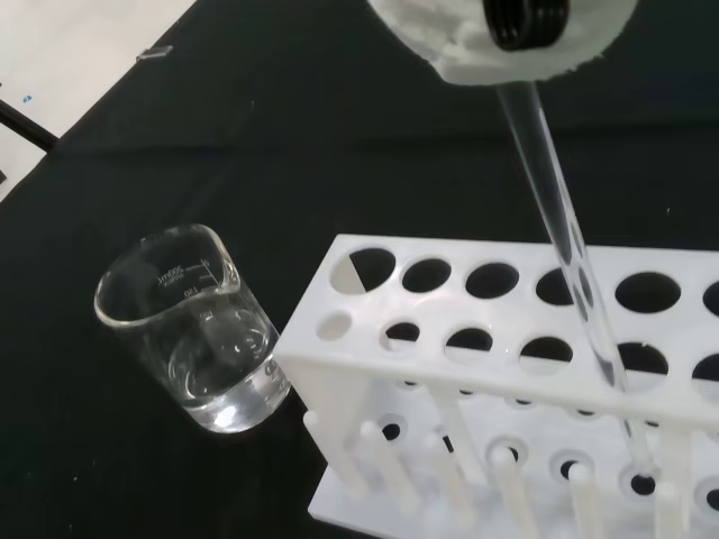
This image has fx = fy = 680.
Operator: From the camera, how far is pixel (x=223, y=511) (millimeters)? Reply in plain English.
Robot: 346 mm, roughly.
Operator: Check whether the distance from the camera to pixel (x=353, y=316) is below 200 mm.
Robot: No
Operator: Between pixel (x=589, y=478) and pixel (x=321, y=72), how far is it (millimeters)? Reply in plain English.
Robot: Just about 496 mm.
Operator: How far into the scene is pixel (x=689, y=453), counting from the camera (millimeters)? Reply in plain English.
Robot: The camera is 230 mm from pixel (x=689, y=453).
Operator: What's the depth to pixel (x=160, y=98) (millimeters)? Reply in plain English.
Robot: It's 720 mm away.
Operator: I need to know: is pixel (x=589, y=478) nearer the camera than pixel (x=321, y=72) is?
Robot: Yes
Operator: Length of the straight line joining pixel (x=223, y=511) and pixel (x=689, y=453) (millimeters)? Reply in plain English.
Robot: Best guess: 221 mm.
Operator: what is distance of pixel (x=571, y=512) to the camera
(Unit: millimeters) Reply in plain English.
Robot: Around 288 mm.
